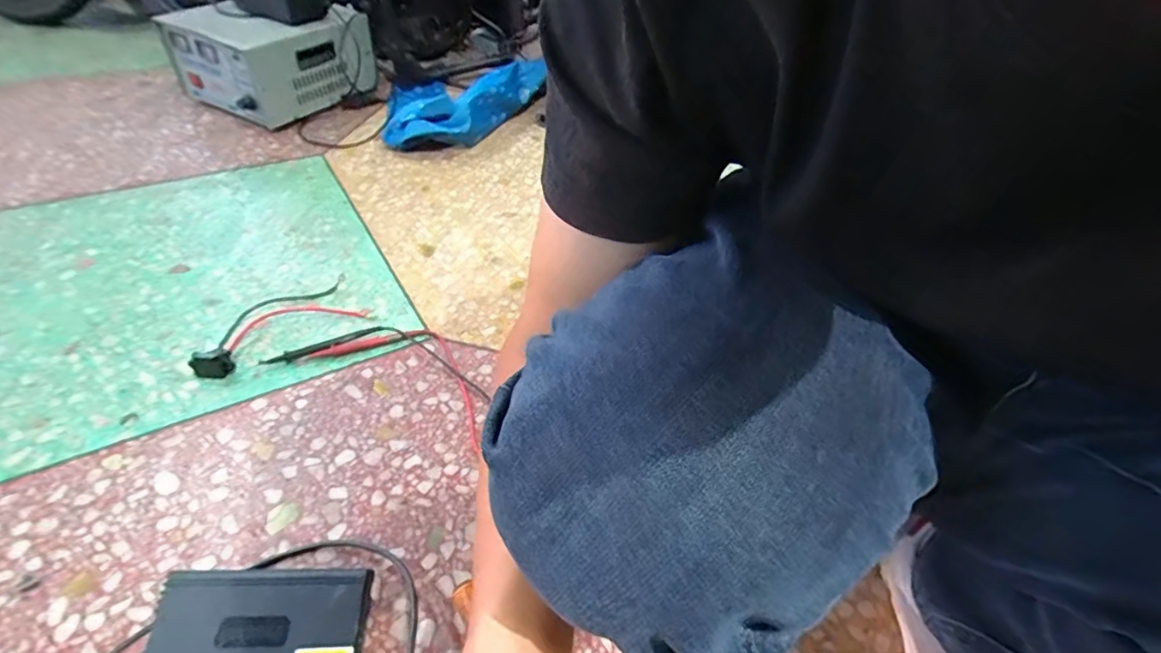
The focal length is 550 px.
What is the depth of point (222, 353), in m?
0.644
